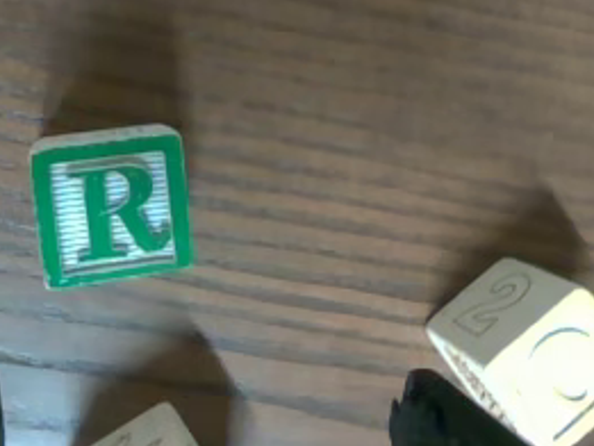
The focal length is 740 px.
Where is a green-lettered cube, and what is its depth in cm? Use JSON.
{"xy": [110, 180], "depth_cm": 14.5}
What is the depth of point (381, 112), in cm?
18.4
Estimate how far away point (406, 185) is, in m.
0.19
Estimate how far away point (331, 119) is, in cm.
18.2
